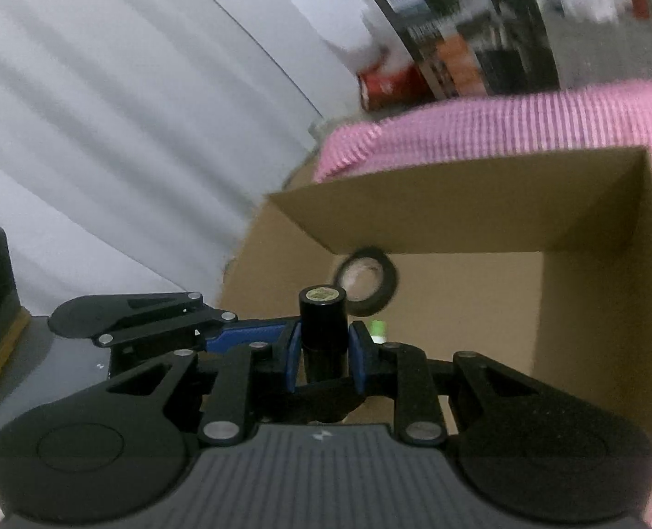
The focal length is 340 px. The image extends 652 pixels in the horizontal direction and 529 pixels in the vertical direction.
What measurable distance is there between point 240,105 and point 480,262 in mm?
1181

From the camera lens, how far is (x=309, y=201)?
27.0 centimetres

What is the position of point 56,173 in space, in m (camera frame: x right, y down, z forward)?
(-0.810, -0.261, 0.773)

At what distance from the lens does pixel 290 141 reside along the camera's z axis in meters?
1.36

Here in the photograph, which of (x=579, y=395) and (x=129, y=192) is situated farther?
(x=129, y=192)

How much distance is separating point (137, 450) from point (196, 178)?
119.3cm

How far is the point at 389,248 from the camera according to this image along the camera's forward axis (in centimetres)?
30.8

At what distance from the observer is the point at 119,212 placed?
37.50 inches

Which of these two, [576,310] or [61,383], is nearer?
[61,383]

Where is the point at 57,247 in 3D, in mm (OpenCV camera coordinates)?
(-766, -38, 763)

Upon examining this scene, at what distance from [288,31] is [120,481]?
1.38 meters

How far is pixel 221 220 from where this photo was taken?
1.18 meters

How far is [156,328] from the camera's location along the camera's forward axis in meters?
0.15

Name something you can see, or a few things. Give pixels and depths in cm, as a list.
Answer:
- white curtain [88,129]: 81.5 cm
- black cylinder [323,322]: 13.4 cm
- open cardboard box [456,212]: 22.4 cm

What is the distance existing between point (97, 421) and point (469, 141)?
0.35 m

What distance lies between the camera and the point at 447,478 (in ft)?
0.14

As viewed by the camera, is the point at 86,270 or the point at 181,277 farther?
the point at 181,277

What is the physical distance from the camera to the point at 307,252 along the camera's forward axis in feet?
1.10
